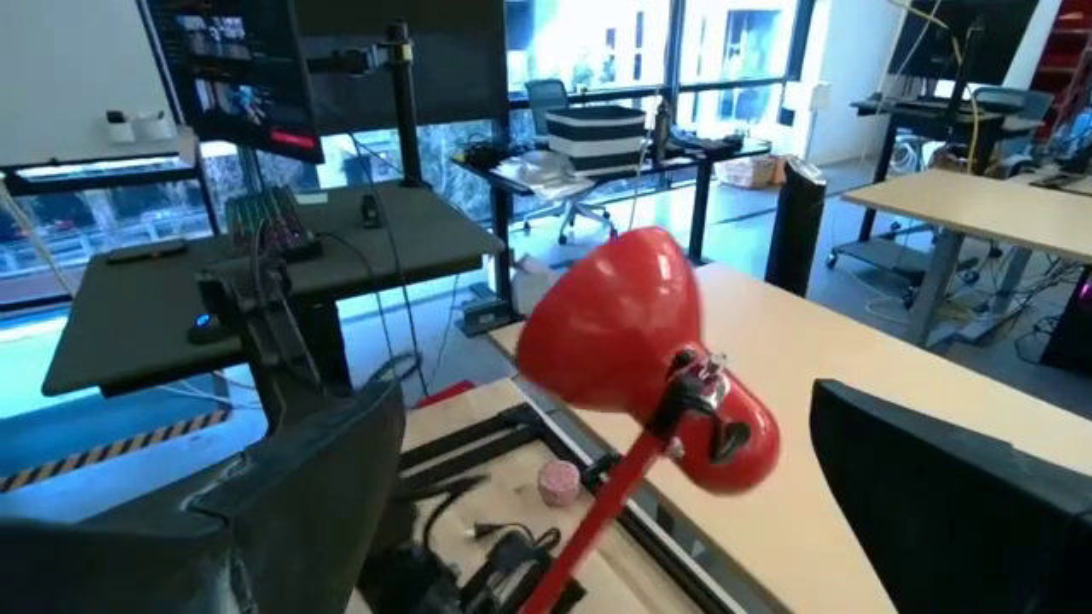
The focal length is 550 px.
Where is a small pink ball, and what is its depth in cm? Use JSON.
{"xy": [558, 486], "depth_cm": 81.6}
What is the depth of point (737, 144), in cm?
313.2
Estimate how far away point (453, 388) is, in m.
1.300
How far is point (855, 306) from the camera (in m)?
3.175
